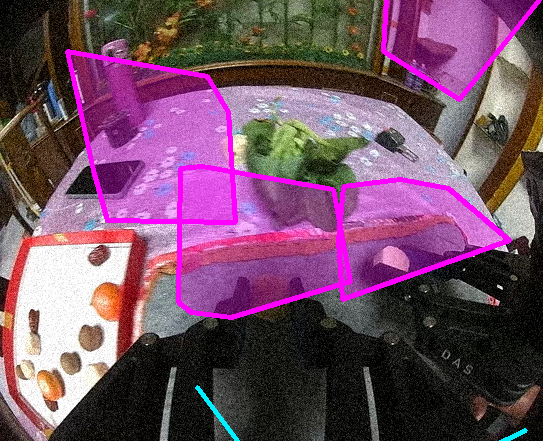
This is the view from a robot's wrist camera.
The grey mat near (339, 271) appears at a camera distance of 0.168 m.
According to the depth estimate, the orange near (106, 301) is 0.120 m from the camera.
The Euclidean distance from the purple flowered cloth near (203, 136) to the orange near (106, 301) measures 0.282 m.
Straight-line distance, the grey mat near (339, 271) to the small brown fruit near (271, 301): 0.080 m.
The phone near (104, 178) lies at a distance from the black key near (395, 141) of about 0.475 m.
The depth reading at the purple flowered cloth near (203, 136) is 0.308 m.
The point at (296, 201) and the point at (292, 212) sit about 0.010 m from each other.
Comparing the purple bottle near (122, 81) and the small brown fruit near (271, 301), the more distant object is the purple bottle.
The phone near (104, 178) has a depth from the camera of 0.239 m.
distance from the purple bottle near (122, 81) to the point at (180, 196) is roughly 0.333 m
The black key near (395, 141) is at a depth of 0.287 m.
